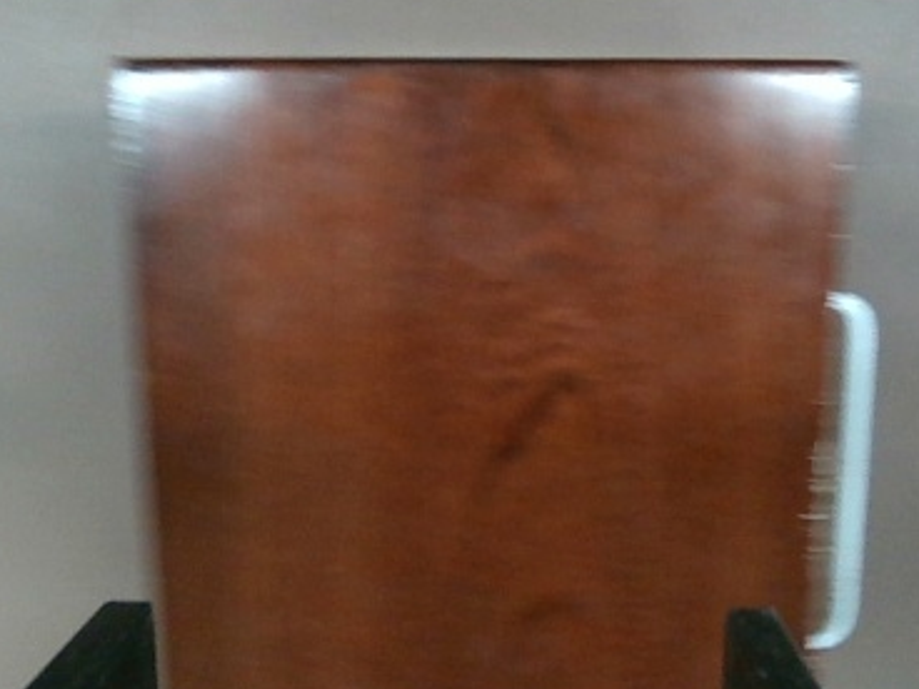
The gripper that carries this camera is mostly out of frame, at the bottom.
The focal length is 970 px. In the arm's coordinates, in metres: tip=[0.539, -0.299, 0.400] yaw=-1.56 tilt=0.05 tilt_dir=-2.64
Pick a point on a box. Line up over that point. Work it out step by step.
Box: at (495, 455)
Where the gripper would land: (458, 391)
Offset right in the picture ≈ 0.014 m
Offset up in the picture ≈ -0.025 m
Picture right, in the arm's axes = (cos(yaw), sin(yaw)) = (cos(-1.56), sin(-1.56)) = (0.011, -1.000)
Picture up, in the arm's axes = (-sin(yaw), cos(yaw)) = (1.000, 0.011)
Move = offset right × picture right + offset up × picture up = 0.014 × (0.011, -1.000) + (-0.025) × (1.000, 0.011) = (-0.025, -0.014) m
Target = tip + move = (0.539, -0.299) + (-0.025, -0.014) = (0.514, -0.313) m
Length of the move = √((-0.025)² + (-0.014)²) = 0.029 m
Lined up already (within 0.02 m)? 0.029 ≥ 0.02, so no
